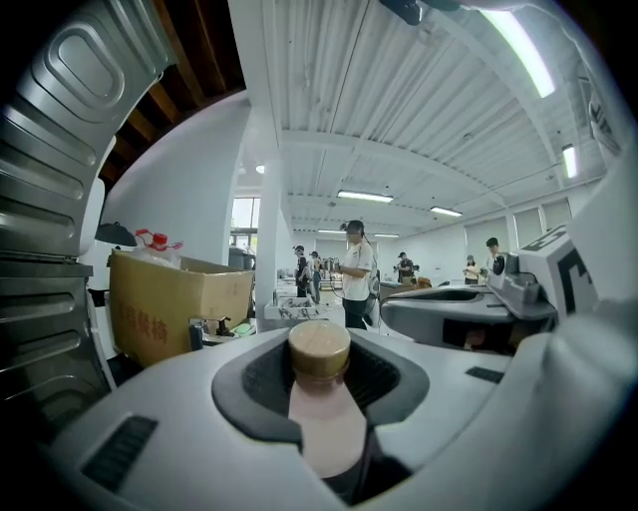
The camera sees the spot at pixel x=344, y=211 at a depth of 4533mm.
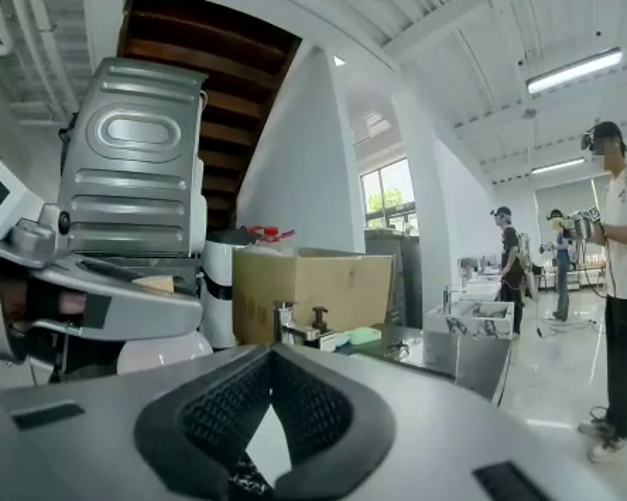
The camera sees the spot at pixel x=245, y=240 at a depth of 1461mm.
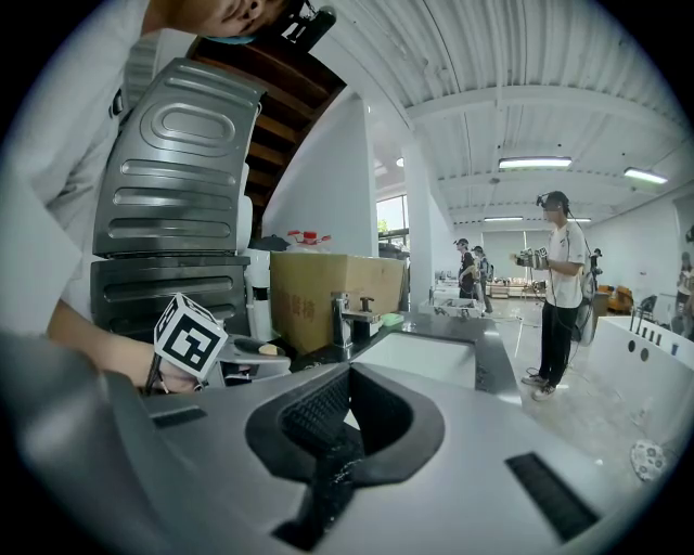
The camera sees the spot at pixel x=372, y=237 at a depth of 1118mm.
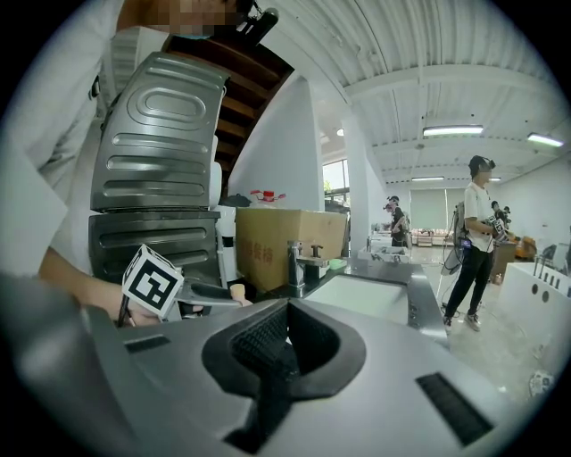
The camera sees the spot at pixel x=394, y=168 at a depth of 3651mm.
